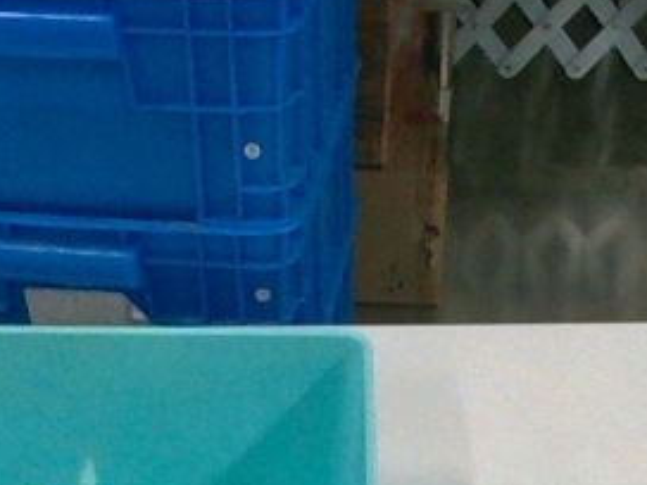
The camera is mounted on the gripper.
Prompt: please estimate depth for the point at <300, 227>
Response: 660 millimeters

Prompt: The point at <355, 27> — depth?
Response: 895 millimeters

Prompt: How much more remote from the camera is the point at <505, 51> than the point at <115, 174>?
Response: 854 millimeters

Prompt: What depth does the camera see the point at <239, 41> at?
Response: 593 millimeters

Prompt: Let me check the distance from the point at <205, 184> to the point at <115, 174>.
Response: 61 millimeters

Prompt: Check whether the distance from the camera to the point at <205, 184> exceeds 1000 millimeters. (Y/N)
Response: N

